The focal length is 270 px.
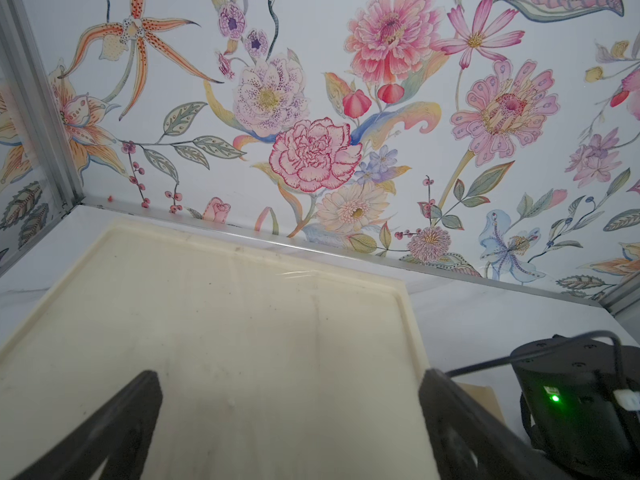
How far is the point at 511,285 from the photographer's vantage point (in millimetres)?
684

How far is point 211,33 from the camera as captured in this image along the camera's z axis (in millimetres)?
354

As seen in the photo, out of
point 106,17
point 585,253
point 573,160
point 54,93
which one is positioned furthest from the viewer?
point 585,253

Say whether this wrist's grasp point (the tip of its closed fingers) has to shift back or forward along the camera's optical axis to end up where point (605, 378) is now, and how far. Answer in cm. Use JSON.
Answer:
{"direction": "forward", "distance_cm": 8.6}

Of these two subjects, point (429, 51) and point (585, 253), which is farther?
point (585, 253)

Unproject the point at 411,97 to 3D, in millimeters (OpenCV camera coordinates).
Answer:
(137, -206, 425)

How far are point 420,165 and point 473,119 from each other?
3.82 inches

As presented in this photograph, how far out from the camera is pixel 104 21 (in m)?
0.332

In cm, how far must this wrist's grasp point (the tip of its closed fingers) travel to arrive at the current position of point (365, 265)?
45.9

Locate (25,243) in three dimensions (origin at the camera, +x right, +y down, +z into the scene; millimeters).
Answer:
(-508, 5, 412)

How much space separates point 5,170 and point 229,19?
0.397 m

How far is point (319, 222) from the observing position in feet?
1.812

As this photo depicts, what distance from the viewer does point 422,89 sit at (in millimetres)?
420

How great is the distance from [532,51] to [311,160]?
1.103 ft

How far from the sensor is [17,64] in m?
0.325

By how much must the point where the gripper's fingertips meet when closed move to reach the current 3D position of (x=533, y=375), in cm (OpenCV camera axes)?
(15.2, 3.6, 10.3)

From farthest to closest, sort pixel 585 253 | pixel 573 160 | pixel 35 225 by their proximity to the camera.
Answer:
pixel 585 253
pixel 573 160
pixel 35 225

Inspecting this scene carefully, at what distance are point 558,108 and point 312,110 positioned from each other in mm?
379

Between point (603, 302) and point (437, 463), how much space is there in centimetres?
87.0

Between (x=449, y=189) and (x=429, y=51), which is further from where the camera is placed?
(x=449, y=189)

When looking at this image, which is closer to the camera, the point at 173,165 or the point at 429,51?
the point at 429,51

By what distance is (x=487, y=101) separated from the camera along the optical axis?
438mm

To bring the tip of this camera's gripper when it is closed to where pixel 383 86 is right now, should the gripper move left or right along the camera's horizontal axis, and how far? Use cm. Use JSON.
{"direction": "right", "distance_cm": 10.4}

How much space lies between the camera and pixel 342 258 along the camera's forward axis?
543 millimetres

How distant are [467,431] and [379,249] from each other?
531 mm

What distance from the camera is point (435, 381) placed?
94mm

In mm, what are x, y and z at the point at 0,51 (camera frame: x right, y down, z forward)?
(-428, -237, 311)
